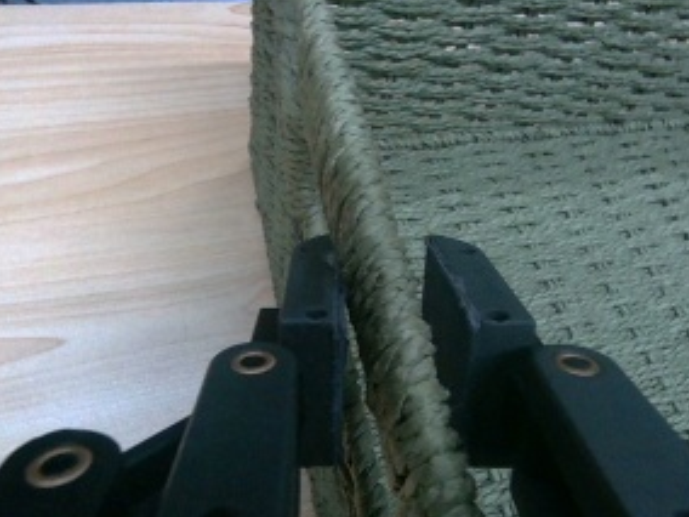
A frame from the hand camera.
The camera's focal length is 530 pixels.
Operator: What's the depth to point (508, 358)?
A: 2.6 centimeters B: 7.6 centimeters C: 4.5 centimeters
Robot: B
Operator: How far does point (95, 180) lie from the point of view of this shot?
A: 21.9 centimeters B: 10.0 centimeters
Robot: A
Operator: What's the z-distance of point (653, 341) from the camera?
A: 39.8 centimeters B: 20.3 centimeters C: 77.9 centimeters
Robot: B
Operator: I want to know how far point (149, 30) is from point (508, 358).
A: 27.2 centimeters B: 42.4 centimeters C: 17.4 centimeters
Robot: A
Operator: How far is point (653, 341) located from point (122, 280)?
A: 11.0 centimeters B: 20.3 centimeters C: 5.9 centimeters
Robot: B
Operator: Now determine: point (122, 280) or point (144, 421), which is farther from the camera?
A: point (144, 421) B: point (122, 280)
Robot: B
